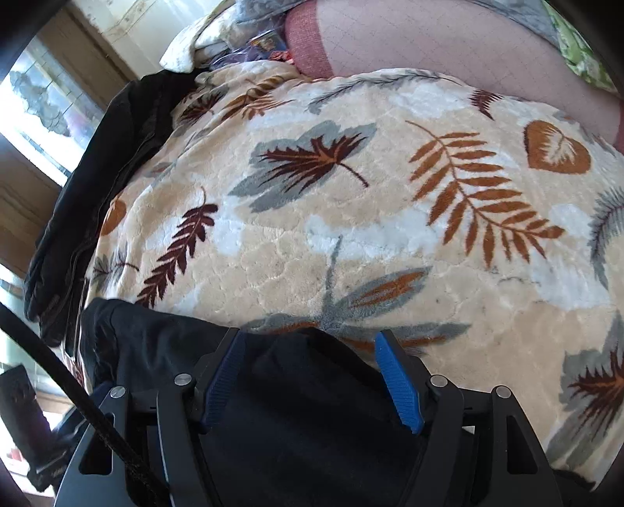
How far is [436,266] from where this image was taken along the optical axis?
0.498ft

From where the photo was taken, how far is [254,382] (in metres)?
0.132

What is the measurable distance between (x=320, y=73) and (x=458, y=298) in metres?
0.462

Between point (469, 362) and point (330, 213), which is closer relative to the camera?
point (469, 362)

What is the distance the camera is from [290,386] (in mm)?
128

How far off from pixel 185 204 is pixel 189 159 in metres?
0.078

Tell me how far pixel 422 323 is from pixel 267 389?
0.106 meters

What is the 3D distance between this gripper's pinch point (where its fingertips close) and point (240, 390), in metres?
0.058

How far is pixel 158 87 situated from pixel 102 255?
440 millimetres

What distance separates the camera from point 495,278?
0.132 meters

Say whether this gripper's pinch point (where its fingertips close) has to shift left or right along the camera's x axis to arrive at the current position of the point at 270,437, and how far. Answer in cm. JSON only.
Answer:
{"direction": "left", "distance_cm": 2.3}

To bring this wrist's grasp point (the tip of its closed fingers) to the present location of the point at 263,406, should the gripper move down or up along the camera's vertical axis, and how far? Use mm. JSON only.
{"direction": "down", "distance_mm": 45}

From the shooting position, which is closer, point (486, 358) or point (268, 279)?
point (486, 358)

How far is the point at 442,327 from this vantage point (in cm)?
13.6

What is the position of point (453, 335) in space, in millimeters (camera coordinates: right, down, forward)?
(95, 44, 131)

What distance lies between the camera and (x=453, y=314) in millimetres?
136

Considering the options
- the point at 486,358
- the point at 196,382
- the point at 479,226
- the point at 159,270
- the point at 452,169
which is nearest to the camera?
the point at 196,382

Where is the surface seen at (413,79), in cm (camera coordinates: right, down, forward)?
(15.7, -28.0, 24.9)

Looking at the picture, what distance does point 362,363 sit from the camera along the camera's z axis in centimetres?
12.8

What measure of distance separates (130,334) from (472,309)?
11.31 inches

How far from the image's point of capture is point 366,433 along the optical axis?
4.30 inches

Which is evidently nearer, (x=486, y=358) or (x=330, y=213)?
(x=486, y=358)

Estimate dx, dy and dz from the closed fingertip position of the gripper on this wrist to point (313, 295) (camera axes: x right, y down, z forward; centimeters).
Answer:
(0.2, -1.7, 4.3)

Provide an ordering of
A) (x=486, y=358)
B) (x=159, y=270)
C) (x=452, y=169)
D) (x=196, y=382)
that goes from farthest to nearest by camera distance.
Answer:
(x=159, y=270), (x=452, y=169), (x=486, y=358), (x=196, y=382)

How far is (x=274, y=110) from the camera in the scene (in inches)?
12.29

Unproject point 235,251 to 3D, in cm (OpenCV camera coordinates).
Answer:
(-6.6, -1.5, 21.1)

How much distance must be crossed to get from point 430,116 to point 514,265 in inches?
7.51
